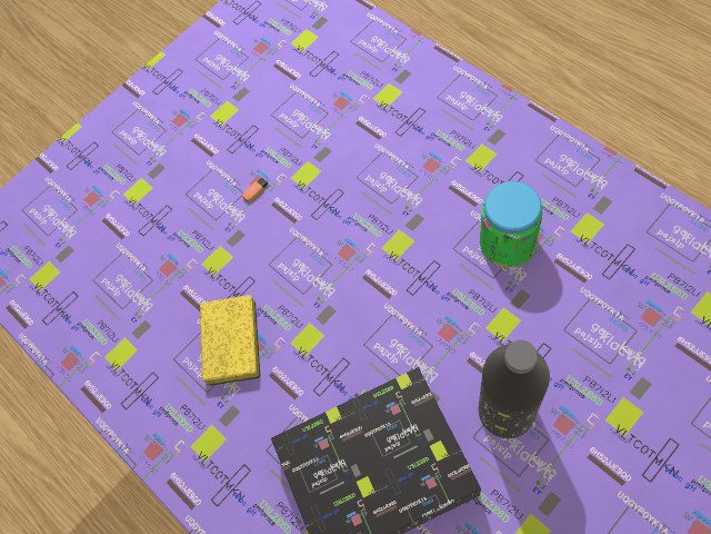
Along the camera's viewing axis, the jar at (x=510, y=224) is 0.89 m out.
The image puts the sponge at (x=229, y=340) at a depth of 0.96 m.
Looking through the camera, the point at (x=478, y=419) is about 0.90 m away.
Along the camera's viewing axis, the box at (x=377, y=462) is 0.84 m out.
